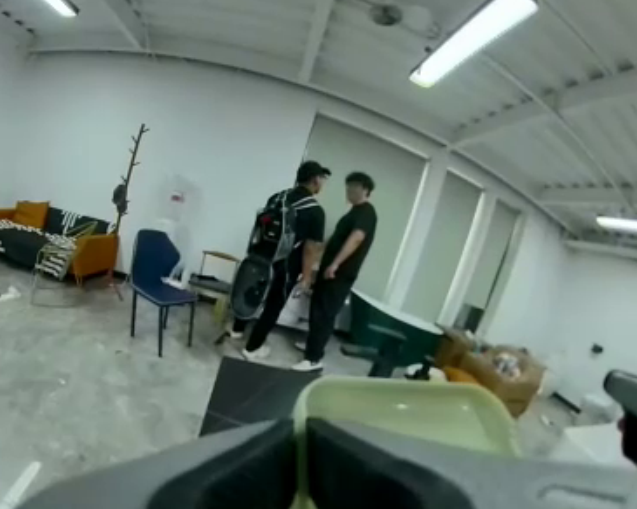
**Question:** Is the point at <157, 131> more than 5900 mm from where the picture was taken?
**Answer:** No

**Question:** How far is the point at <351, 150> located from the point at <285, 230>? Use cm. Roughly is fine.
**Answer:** Roughly 183 cm

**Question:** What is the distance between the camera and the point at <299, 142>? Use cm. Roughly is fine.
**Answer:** Roughly 290 cm

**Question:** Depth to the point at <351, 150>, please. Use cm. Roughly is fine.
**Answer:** Roughly 313 cm

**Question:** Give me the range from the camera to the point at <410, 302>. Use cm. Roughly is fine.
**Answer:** Roughly 349 cm

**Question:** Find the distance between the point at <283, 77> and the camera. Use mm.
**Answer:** Roughly 2591 mm

